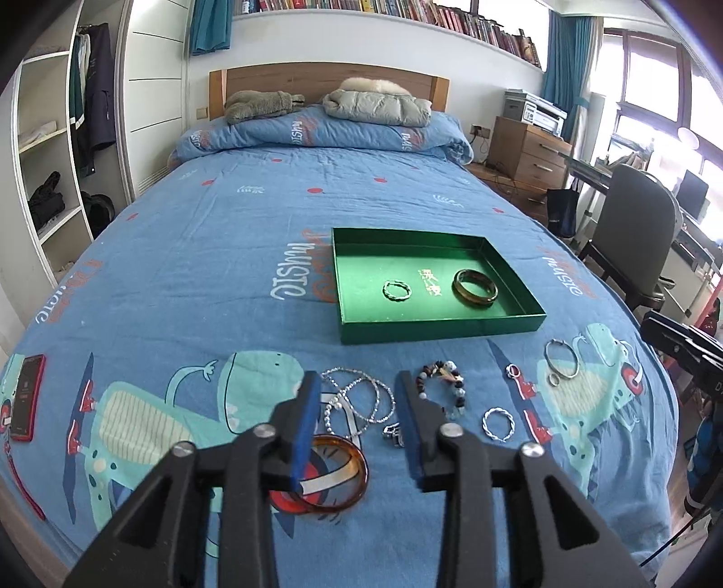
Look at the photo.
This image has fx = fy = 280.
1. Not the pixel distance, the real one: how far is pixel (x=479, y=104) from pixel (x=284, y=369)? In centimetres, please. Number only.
215
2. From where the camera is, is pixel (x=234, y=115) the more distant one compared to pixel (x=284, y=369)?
yes
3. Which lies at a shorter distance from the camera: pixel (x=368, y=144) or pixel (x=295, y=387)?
pixel (x=295, y=387)
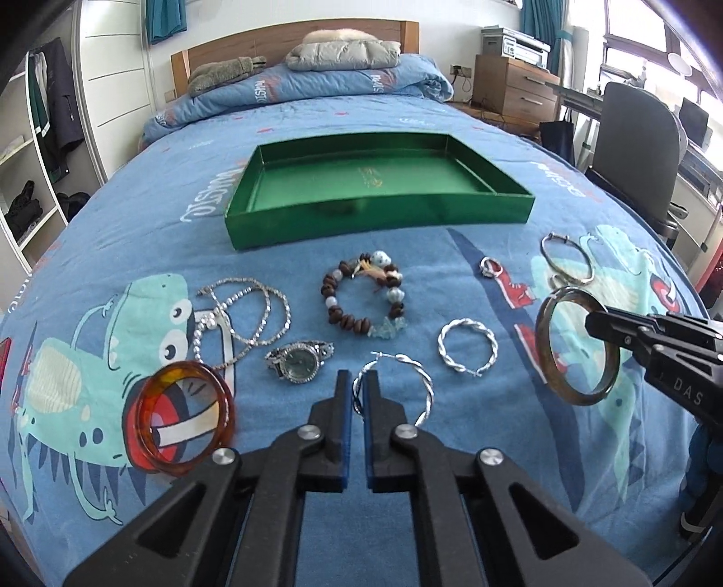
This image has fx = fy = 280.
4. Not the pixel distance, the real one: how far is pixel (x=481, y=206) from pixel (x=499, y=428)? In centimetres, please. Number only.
19
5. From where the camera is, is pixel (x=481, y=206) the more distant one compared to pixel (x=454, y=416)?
yes
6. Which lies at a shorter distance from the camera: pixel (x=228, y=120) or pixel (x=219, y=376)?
pixel (x=219, y=376)
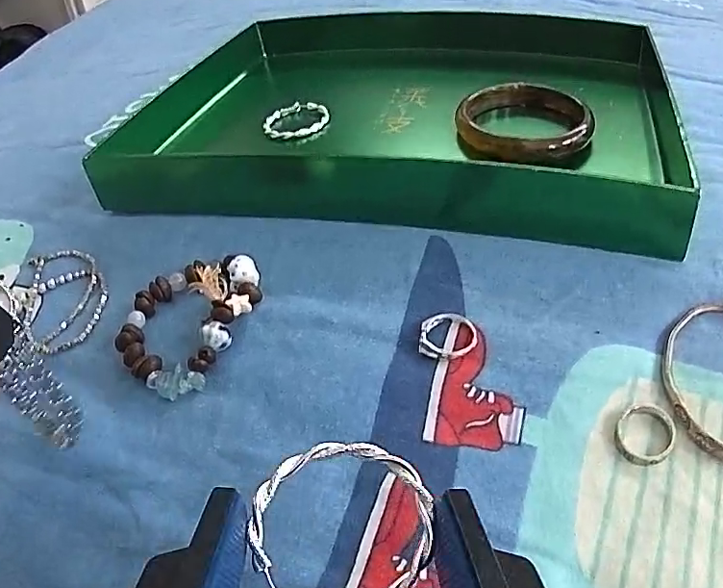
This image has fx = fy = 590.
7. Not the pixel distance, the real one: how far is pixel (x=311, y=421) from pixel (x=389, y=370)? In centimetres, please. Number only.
3
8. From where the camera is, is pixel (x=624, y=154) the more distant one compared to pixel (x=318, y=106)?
no
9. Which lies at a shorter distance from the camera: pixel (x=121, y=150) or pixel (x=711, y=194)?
pixel (x=711, y=194)
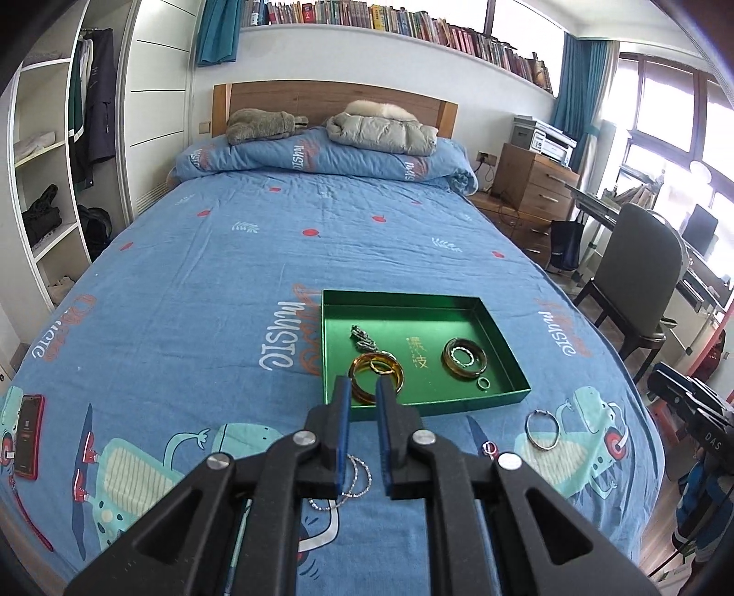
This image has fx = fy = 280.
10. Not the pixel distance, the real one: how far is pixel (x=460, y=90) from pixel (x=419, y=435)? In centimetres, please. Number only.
208
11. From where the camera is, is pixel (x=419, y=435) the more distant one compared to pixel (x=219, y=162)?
no
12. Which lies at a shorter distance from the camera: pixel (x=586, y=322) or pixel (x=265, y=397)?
pixel (x=265, y=397)
